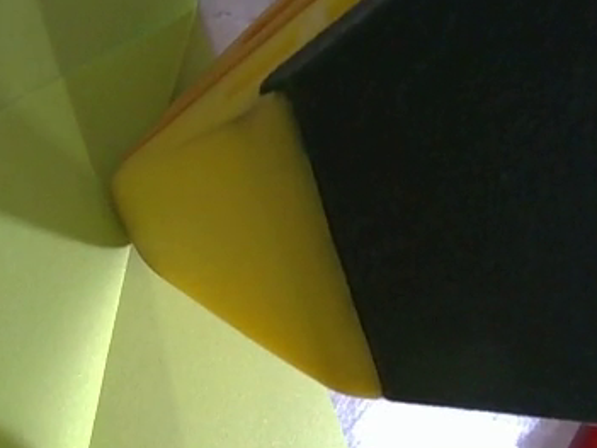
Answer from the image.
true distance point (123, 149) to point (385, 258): 4cm
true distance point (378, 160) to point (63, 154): 4cm
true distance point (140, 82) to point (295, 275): 4cm
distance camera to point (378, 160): 6cm
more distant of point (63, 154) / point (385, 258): Point (63, 154)
